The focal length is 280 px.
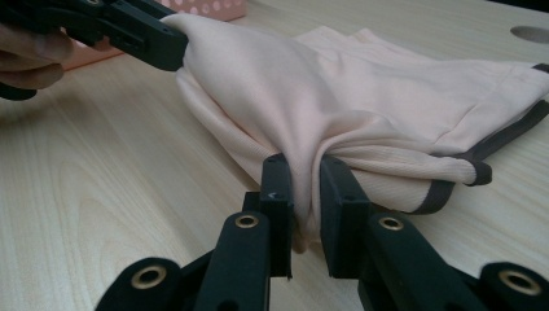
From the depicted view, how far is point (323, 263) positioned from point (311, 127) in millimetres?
68

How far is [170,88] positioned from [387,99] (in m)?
0.184

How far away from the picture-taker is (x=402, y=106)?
7.95 inches

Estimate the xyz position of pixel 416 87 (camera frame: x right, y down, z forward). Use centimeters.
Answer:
(10.9, -5.2, 21.4)

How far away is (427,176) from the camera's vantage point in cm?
10.2

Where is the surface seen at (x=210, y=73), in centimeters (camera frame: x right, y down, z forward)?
(-3.1, -4.0, 13.7)

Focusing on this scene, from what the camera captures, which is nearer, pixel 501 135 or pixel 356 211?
pixel 356 211

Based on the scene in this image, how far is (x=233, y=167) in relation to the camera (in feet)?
0.600

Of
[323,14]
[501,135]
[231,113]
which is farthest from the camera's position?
[323,14]

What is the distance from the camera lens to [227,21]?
0.360m

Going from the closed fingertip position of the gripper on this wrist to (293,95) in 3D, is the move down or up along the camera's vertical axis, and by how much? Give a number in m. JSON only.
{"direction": "up", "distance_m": 0.034}

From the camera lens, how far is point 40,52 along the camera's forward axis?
5.92 inches

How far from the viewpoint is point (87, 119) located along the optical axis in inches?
8.76

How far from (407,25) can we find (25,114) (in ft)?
1.321

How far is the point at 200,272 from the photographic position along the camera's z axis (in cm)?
6.2

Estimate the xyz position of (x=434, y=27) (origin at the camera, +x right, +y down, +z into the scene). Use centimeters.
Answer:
(19.2, -15.3, 33.4)

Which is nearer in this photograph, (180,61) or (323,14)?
(180,61)

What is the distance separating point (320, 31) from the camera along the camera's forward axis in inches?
12.23

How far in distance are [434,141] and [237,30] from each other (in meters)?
0.136

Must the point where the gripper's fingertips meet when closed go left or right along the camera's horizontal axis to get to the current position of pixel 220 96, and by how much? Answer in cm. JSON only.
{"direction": "left", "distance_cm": 3.3}

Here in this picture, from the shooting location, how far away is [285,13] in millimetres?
380

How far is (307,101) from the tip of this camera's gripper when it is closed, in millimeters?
35

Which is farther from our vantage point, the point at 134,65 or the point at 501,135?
the point at 134,65

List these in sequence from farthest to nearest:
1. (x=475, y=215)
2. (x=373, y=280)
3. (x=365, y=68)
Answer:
1. (x=365, y=68)
2. (x=475, y=215)
3. (x=373, y=280)

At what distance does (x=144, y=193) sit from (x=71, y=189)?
0.047 metres

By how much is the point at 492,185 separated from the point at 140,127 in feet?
0.789

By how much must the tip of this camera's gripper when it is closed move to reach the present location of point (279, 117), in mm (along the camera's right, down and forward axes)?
(-7, -22, 3)
